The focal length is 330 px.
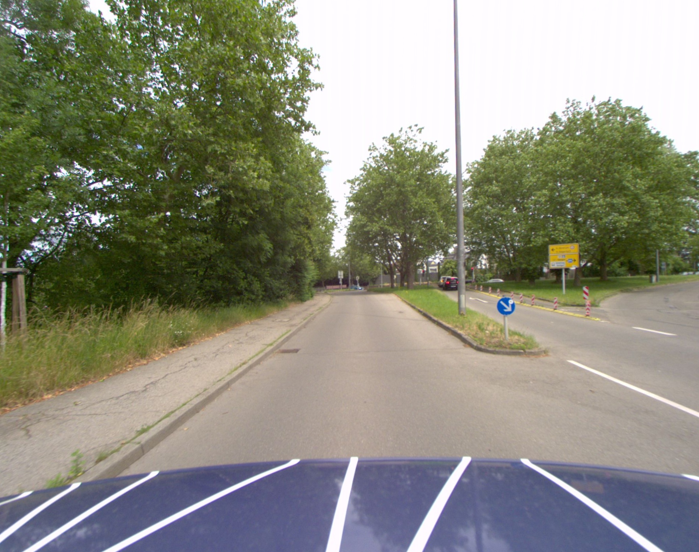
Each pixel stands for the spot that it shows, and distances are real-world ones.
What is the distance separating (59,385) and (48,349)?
533 millimetres

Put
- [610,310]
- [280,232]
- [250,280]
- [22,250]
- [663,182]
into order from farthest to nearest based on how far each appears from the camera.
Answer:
[663,182]
[610,310]
[280,232]
[250,280]
[22,250]

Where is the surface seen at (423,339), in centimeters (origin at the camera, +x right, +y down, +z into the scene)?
(208, 179, 918)

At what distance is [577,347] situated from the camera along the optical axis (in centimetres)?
837

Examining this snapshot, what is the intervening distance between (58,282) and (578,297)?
27527mm

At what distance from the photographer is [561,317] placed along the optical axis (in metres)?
14.9

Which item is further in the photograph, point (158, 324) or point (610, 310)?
point (610, 310)

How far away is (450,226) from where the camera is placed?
4206 centimetres

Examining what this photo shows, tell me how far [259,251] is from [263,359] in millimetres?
7459

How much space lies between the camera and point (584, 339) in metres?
9.28

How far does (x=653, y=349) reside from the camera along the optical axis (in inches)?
312

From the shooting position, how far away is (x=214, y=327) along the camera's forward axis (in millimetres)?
9152

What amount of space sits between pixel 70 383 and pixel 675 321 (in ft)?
63.5

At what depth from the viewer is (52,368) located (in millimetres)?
4678

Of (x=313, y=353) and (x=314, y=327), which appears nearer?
(x=313, y=353)

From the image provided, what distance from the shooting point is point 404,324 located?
40.1 feet

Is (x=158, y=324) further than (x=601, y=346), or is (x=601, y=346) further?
(x=601, y=346)

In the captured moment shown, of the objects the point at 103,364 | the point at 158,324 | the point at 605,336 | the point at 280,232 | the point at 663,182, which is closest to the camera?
the point at 103,364

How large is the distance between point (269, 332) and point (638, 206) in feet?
109

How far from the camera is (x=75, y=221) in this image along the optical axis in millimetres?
11647

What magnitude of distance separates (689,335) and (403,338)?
351 inches

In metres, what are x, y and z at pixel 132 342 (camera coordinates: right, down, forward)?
(-3.88, 1.20, 5.95)

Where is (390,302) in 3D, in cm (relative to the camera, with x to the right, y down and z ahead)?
(295, 193, 2397)
